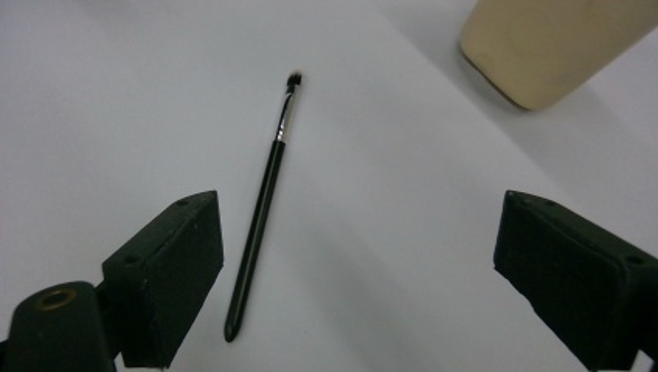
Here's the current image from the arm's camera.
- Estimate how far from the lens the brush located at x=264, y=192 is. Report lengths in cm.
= 18
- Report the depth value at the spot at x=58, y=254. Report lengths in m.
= 0.15
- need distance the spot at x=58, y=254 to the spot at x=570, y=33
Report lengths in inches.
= 11
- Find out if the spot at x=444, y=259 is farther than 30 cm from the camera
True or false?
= False
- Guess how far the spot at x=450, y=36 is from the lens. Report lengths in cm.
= 25
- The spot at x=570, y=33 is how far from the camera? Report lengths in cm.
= 18
